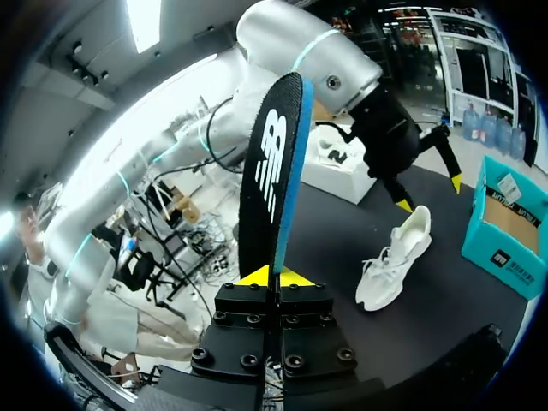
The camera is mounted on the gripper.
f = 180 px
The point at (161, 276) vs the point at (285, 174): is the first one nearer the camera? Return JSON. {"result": false}
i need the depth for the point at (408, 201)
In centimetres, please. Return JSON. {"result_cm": 23.8}
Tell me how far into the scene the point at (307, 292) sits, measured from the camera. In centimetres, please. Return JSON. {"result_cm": 8.0}
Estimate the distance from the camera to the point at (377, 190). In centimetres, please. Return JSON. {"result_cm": 58.8}
